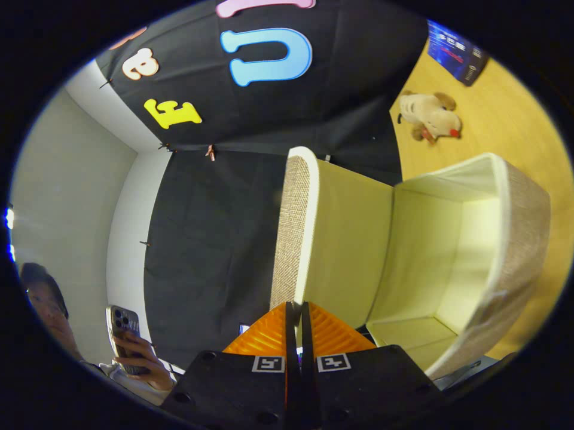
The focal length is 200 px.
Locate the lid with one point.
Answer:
(298,239)

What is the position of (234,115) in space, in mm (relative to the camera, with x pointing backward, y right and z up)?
(-863, -274, 587)

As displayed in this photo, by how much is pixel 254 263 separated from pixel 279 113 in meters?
0.920

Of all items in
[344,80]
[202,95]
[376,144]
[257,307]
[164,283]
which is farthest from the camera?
[164,283]

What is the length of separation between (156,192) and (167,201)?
19.8cm

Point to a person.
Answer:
(49, 310)

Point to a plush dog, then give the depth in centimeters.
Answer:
[431, 116], 28.5 centimeters

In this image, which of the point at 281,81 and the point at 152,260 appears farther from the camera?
the point at 152,260

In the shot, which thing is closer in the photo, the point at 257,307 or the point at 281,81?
the point at 281,81

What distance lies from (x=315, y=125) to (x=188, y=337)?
6.144 feet

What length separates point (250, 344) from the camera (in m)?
0.078

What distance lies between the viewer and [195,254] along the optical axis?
1184mm

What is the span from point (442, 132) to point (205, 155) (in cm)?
138.2

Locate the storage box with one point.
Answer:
[525, 239]

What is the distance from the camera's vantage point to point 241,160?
1187 millimetres

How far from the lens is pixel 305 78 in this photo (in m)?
0.575

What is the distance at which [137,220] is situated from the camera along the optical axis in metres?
1.364

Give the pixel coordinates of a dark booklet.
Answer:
(456, 54)

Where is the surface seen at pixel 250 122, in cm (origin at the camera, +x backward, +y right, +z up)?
(-91.9, -19.6, 56.3)

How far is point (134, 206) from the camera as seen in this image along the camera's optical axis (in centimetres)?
138.3

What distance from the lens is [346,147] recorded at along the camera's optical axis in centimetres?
94.9

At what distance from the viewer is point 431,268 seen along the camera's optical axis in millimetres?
233

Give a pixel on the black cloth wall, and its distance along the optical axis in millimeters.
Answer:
(207, 239), 1178 millimeters
